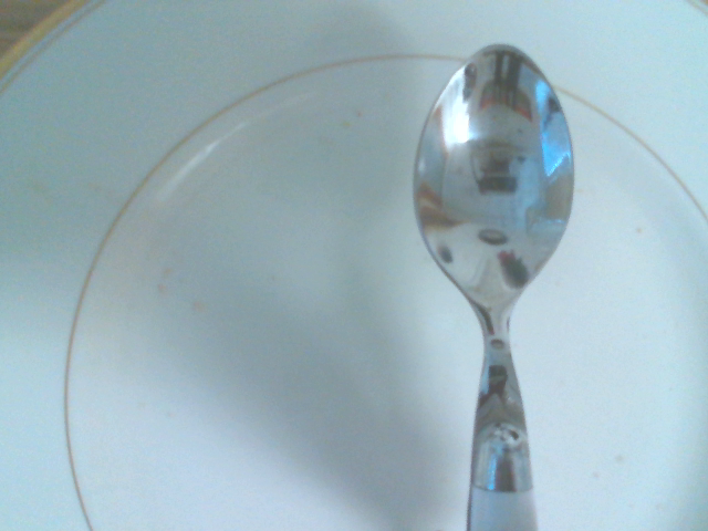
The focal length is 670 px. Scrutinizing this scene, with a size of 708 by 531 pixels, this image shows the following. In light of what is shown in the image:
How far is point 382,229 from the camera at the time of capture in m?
0.172

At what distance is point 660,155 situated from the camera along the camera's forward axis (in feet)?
0.572

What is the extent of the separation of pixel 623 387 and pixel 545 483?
0.103ft

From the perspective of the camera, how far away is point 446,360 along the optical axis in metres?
0.169

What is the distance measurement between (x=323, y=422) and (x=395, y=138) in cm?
7.5

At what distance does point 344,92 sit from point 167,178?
0.166 ft

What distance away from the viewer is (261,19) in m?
0.169

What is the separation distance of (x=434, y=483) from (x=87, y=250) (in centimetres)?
10.1

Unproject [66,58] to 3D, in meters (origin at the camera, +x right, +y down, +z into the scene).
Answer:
(-0.068, -0.048, 0.160)

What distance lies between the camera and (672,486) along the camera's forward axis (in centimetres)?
16.8

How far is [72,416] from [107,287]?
0.102 ft

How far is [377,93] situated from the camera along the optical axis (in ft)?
0.578

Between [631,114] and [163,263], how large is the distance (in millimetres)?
125

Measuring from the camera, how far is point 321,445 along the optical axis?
0.163 metres

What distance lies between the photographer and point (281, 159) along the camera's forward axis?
0.172 m

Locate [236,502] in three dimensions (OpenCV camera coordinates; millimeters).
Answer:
(-28, 57, 159)

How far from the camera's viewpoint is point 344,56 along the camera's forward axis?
17.3 cm

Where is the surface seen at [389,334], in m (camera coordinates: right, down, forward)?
(0.009, 0.019, 0.168)
